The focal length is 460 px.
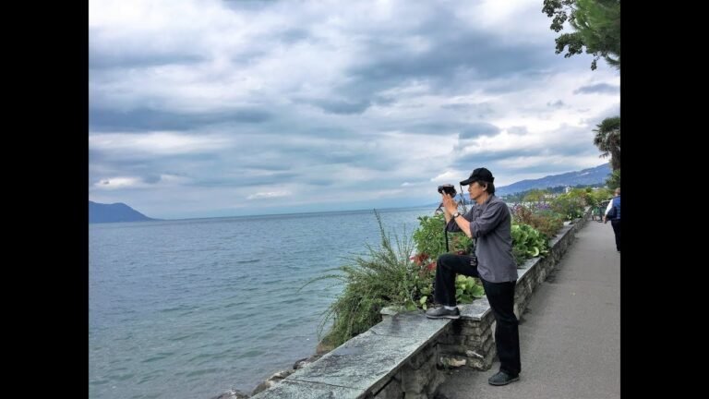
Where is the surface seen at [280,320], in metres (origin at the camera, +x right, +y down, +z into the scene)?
(-1.79, 2.90, 11.09)

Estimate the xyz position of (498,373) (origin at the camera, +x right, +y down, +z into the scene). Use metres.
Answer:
(1.38, 1.66, 4.40)

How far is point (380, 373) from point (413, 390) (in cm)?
81

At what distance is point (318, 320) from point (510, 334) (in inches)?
270

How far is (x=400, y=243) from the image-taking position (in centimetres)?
649

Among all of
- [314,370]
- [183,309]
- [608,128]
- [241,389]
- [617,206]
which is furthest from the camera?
[608,128]

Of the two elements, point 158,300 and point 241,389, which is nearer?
point 241,389

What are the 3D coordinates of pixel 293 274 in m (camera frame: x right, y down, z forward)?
(-2.56, 3.14, 19.23)

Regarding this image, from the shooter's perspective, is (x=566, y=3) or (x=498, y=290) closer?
(x=498, y=290)

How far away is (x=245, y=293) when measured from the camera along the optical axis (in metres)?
16.0

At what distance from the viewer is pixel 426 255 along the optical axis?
6.46m

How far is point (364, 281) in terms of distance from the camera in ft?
18.8

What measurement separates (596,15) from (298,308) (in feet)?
31.0

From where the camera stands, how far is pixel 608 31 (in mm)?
8055

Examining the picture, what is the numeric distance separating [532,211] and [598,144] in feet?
96.5

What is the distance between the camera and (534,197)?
20.5 meters

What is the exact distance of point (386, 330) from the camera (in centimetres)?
438

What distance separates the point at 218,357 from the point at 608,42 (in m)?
9.66

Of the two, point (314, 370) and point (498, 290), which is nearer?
point (314, 370)

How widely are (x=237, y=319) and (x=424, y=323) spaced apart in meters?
8.79

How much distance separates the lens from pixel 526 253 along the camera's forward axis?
8711 millimetres

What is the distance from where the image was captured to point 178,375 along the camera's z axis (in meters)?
8.41

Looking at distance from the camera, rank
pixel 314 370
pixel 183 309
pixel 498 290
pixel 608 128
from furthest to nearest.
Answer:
pixel 608 128, pixel 183 309, pixel 498 290, pixel 314 370
